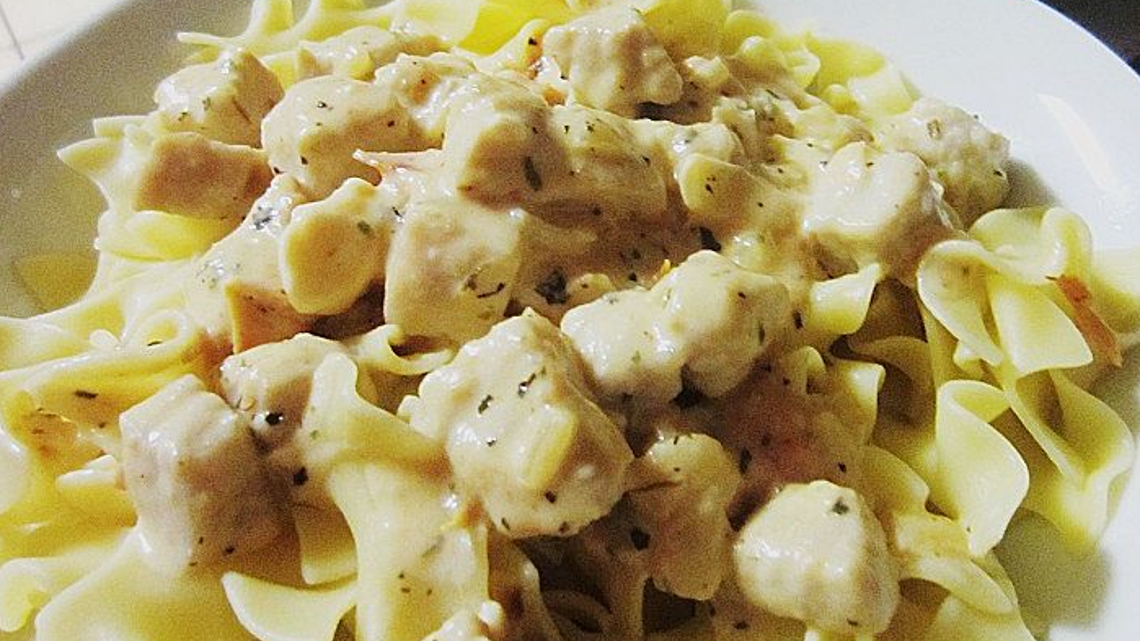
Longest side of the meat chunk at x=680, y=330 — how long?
The overall length of the meat chunk at x=680, y=330 works out to 3.7 centimeters.
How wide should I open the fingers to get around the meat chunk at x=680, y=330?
The true width of the meat chunk at x=680, y=330 is 2.1 centimeters.
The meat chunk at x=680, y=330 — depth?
The meat chunk at x=680, y=330 appears at a camera distance of 29.9 centimeters.
